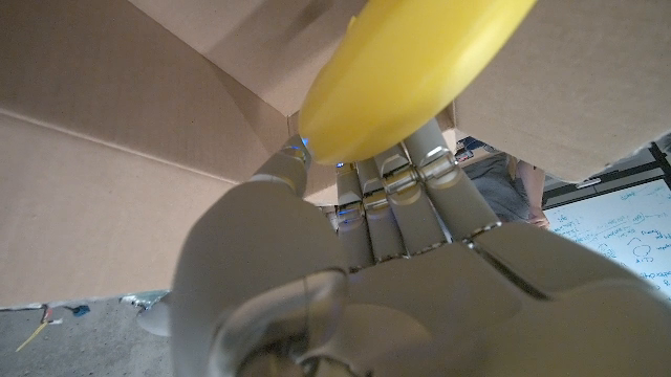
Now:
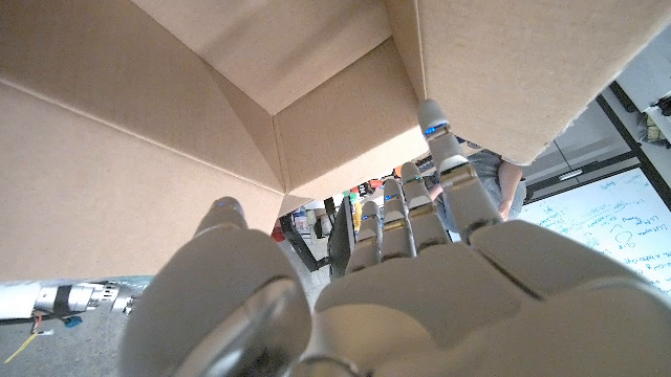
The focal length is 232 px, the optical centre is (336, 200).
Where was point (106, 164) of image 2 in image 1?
[108, 185]
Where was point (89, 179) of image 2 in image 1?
[90, 201]
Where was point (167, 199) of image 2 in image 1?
[172, 216]
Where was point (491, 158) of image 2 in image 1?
[505, 160]
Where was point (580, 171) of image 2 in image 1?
[599, 179]
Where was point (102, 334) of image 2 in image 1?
[110, 324]
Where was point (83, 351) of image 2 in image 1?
[91, 339]
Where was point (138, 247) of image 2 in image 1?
[141, 267]
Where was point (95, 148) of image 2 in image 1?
[97, 168]
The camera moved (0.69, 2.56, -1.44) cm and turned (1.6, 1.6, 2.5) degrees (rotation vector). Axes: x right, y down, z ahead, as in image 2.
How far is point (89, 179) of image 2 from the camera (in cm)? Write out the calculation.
Same point in image 1: (90, 201)
Lens distortion: small
Corrected for the turn = (90, 201) rotated by (-1.6, -1.6, -2.5) degrees = (76, 219)
Disparity in y = 219 - 179 = 40 px
Pixels from centre = 219 - 200 = 19 px
Depth = (focal length * move down - pixels from centre * move ahead) / disparity = (232 * 2.56 - 19 * (-1.44)) / 40 = (593.92 - (-27.36)) / 40 = 621.28 / 40 = 15.5 cm
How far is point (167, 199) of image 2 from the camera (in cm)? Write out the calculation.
Same point in image 1: (172, 216)
Lens distortion: small
Corrected for the turn = (172, 216) rotated by (-1.6, -1.6, -2.5) degrees = (163, 230)
Disparity in y = 230 - 199 = 31 px
Pixels from centre = 230 - 200 = 30 px
Depth = (focal length * move down - pixels from centre * move ahead) / disparity = (232 * 2.56 - 30 * (-1.44)) / 31 = (593.92 - (-43.2)) / 31 = 637.12 / 31 = 20.6 cm
